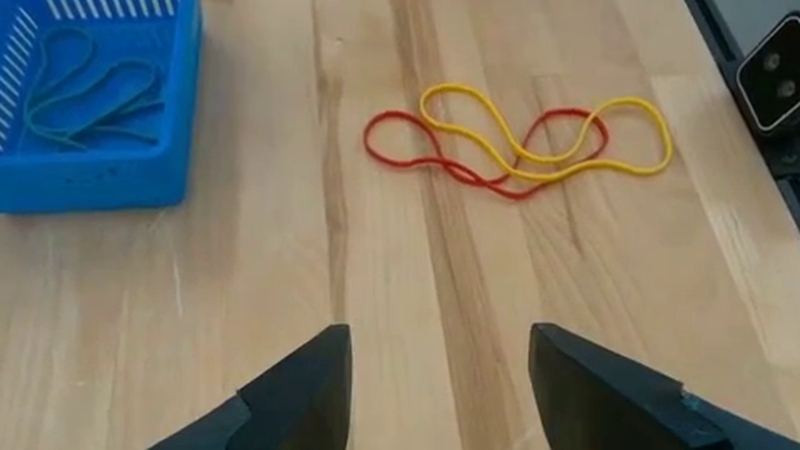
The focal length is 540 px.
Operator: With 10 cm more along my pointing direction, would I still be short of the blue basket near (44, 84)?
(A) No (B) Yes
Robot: (B)
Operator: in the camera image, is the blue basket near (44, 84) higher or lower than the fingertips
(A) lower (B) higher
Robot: (B)
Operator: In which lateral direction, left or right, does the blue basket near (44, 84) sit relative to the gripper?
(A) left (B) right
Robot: (A)
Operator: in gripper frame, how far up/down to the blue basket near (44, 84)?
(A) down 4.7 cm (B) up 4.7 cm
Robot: (B)
